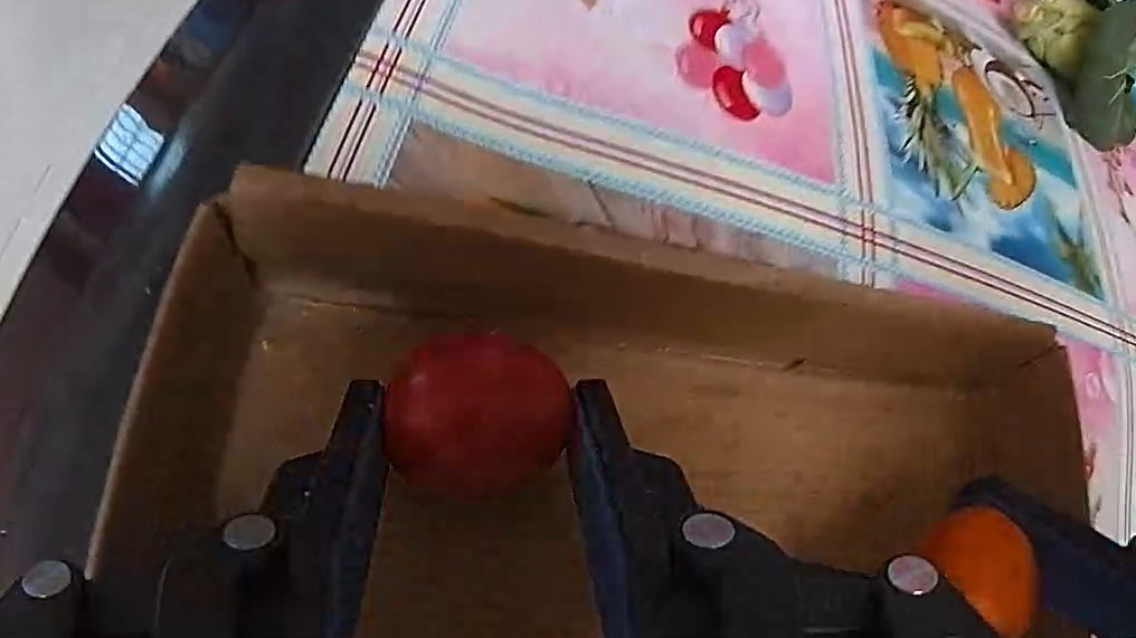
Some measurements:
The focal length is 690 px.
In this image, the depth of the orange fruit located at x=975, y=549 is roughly 9.8 centimeters.
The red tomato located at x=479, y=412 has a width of 3.2 centimeters.
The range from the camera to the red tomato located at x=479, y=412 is 10.7 centimeters.
